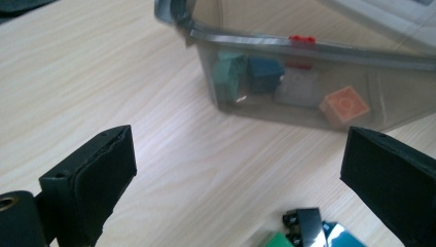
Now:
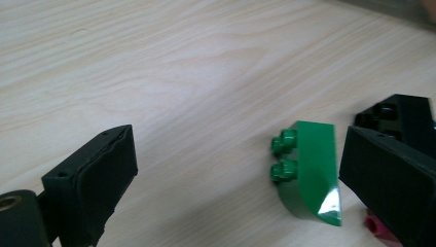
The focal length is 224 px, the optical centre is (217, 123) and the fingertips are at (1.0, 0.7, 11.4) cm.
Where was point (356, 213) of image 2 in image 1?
out of view
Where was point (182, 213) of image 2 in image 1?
out of view
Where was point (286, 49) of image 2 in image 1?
[232, 166]
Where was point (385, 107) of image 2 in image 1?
[291, 217]
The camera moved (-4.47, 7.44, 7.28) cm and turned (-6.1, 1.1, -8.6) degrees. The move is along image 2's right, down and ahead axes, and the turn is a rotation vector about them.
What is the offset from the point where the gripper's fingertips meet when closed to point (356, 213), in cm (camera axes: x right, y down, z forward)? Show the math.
Same point in image 1: out of view, so can't triangulate
Depth by eye ≈ 13.0 cm
Right of the camera = (x − centre x) × depth ÷ focal length = (356 − 217) × 13.0 ÷ 224 = 8.1 cm
Down from the camera = (y − centre y) × depth ÷ focal length = (213 − 123) × 13.0 ÷ 224 = 5.2 cm
Offset = (right, down, depth) − fingertips = (8.1, 5.2, 13.0) − (1.0, 0.7, 11.4) = (7.1, 4.5, 1.6) cm
If I closed now, would that point be between the fingertips? no
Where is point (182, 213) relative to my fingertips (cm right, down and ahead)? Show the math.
Same point in image 1: out of view, so can't triangulate
Depth by eye ≈ 12.4 cm
Right of the camera = (x − centre x) × depth ÷ focal length = (182 − 217) × 12.4 ÷ 224 = -1.9 cm
Down from the camera = (y − centre y) × depth ÷ focal length = (213 − 123) × 12.4 ÷ 224 = 5.0 cm
Offset = (right, down, depth) − fingertips = (-1.9, 5.0, 12.4) − (1.0, 0.7, 11.4) = (-2.9, 4.3, 1.0) cm
If I closed now, would that point be between the fingertips? no
